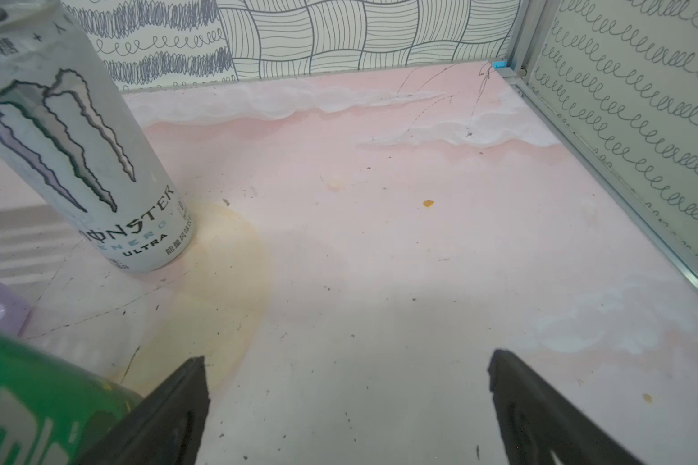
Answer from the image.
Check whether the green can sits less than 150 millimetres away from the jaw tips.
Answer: yes
